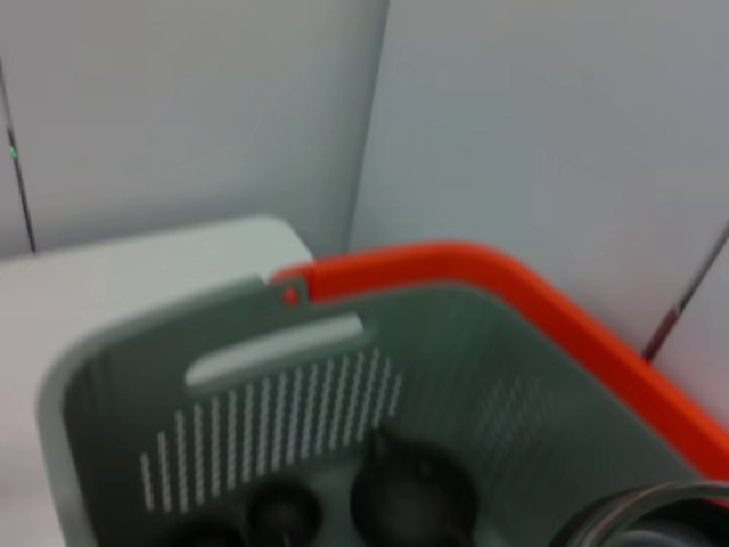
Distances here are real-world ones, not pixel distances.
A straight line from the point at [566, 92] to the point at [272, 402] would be 11 inches long.
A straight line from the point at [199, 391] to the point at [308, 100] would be 14 inches long.
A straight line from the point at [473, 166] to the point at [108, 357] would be 14 inches long.
